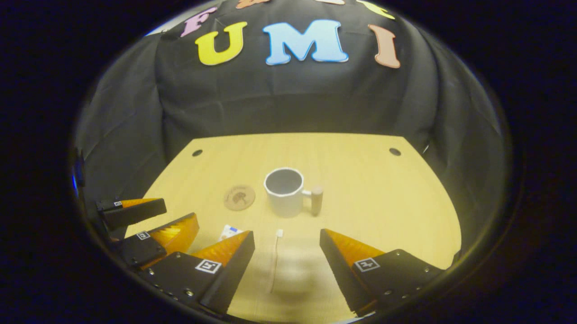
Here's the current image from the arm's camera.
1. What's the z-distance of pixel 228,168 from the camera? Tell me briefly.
Its depth is about 44.7 centimetres.
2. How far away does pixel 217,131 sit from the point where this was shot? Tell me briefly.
The depth is 70.6 centimetres.
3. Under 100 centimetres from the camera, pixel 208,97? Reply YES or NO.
YES
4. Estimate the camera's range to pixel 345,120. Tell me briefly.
Looks like 63.4 centimetres.
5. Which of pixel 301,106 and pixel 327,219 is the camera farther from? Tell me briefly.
Farther: pixel 301,106
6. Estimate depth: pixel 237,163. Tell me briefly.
I'd estimate 47.0 centimetres.
